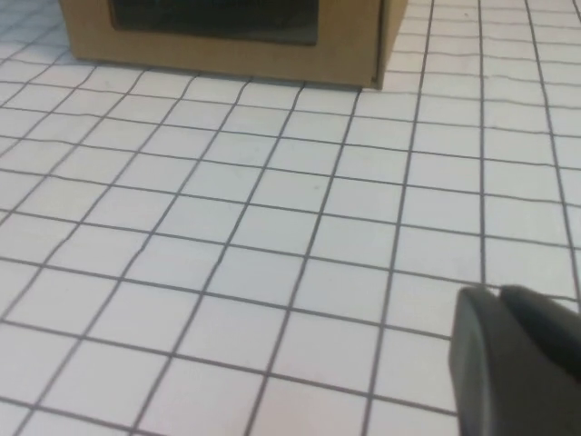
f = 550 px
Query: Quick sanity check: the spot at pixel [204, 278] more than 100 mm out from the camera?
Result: Yes.
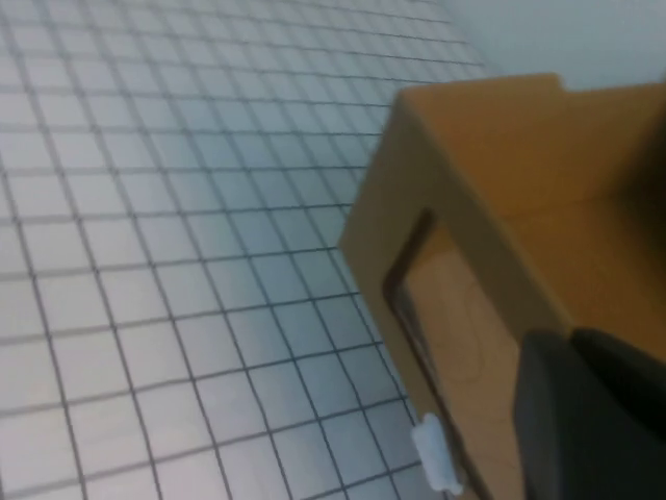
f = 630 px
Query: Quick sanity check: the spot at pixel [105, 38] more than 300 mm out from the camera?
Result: Yes.
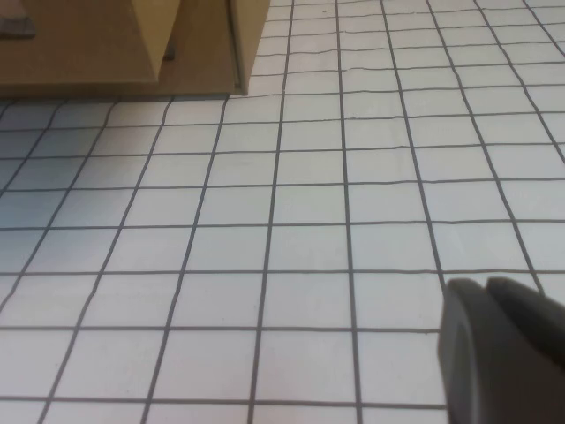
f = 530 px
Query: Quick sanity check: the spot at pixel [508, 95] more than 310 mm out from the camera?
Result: Yes.
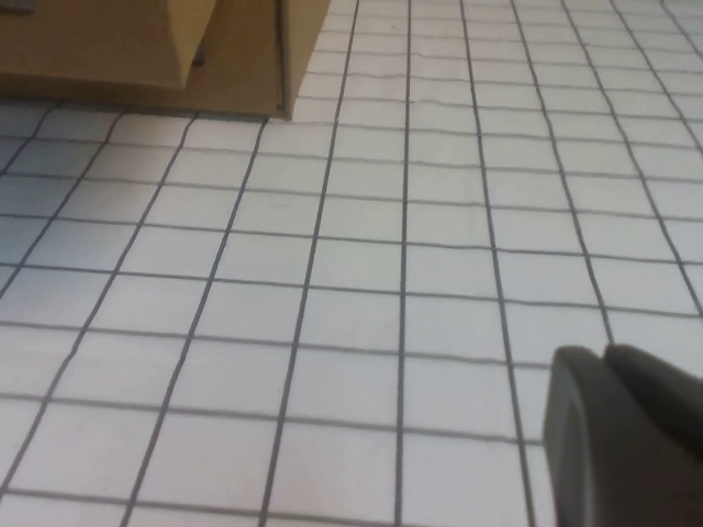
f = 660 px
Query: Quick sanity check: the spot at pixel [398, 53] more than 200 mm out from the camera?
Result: Yes.
